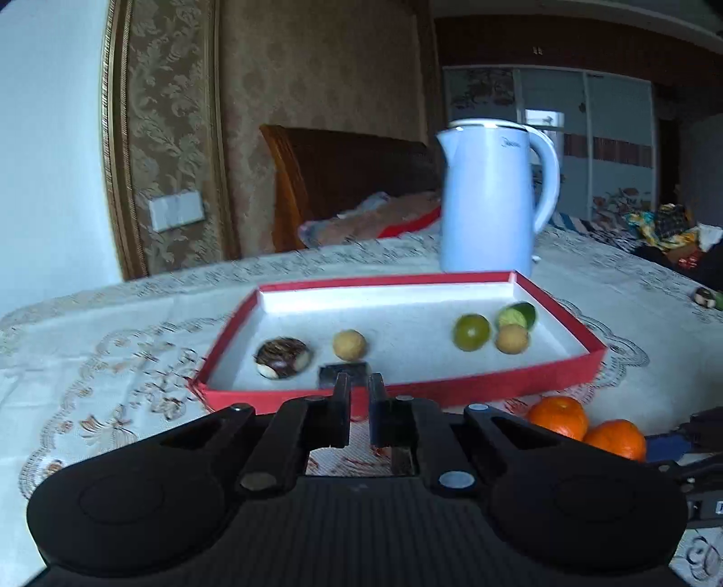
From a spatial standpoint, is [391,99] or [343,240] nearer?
[343,240]

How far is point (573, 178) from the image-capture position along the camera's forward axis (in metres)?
2.847

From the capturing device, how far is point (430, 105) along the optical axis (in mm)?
2656

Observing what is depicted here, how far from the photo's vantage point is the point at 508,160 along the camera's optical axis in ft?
1.319

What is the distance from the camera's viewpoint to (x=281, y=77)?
1.164m

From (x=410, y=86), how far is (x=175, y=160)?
2.166 metres

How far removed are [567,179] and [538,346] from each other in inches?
139.79

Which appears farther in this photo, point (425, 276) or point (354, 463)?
point (425, 276)

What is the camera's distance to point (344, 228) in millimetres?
1184

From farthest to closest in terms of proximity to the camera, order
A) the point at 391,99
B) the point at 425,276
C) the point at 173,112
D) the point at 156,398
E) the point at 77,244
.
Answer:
1. the point at 391,99
2. the point at 173,112
3. the point at 77,244
4. the point at 425,276
5. the point at 156,398

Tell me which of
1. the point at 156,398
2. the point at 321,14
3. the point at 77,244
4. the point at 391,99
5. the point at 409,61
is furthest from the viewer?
the point at 409,61

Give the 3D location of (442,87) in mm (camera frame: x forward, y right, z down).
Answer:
(3180, 944, -2393)

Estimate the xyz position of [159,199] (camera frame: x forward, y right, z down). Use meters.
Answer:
(0.803, -0.557, -0.285)

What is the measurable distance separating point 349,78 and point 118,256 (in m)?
1.508

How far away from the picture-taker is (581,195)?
2.863 meters

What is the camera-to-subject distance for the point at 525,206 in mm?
431

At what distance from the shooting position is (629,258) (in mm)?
555

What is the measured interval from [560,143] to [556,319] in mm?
3544

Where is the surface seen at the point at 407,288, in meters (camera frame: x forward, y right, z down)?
(0.390, 0.058, -0.015)

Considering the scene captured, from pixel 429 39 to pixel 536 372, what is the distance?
3495 millimetres

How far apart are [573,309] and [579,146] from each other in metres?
3.464

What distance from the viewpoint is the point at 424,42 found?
239.7 centimetres

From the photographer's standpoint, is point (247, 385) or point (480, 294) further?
point (480, 294)
